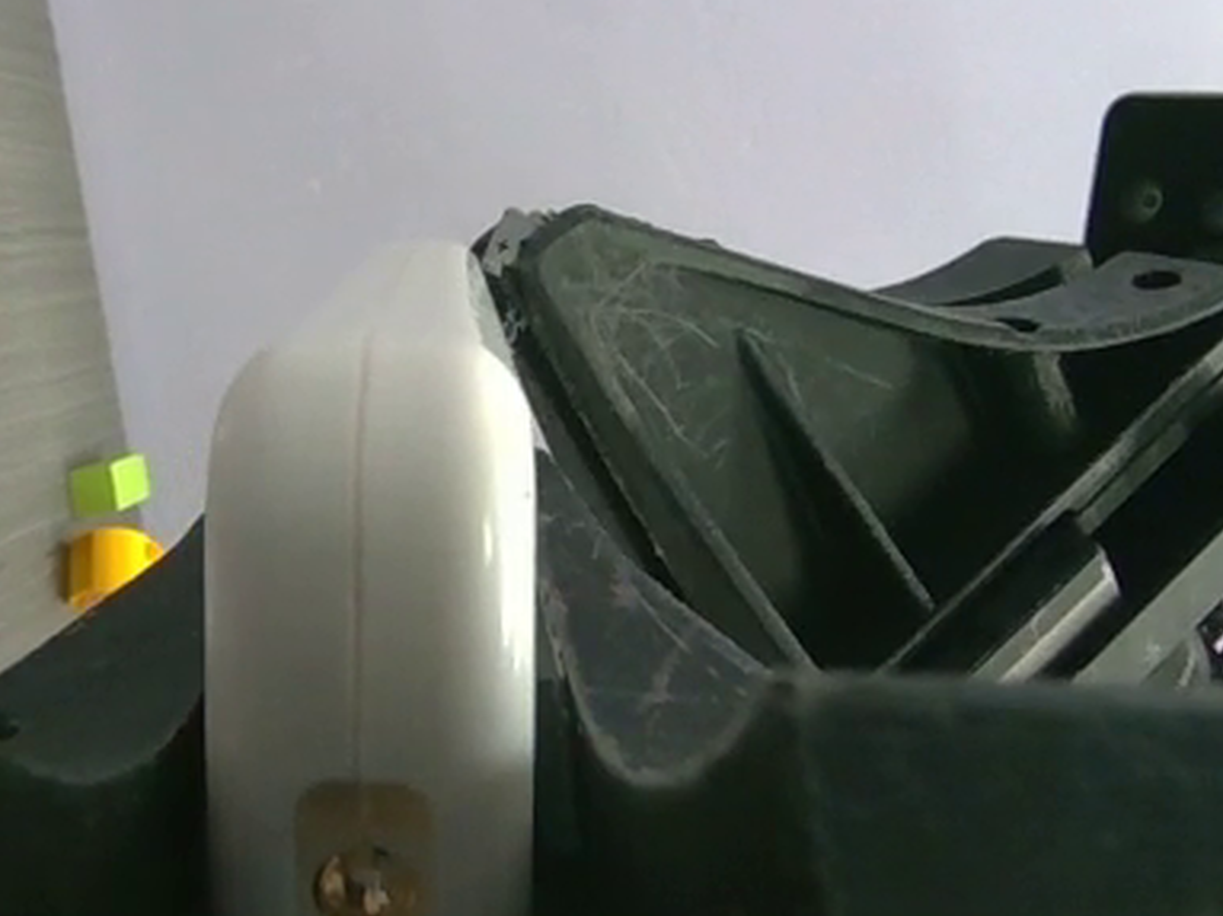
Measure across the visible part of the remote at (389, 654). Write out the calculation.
Physical size ≈ 1.6 cm
Opposite edges: (205, 654), (534, 654)
Size in pixels = 534 − 205 = 329 px
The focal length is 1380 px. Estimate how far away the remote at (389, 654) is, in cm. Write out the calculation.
Distance from the camera = focal length × physical size ÷ size in pixels = 1380 × 1.6 ÷ 329 = 6.7 cm
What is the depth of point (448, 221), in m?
0.790
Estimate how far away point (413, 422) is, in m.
0.066
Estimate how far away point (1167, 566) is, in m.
0.205
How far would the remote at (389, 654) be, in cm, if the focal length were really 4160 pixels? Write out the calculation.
Distance from the camera = focal length × physical size ÷ size in pixels = 4160 × 1.6 ÷ 329 = 20.2 cm
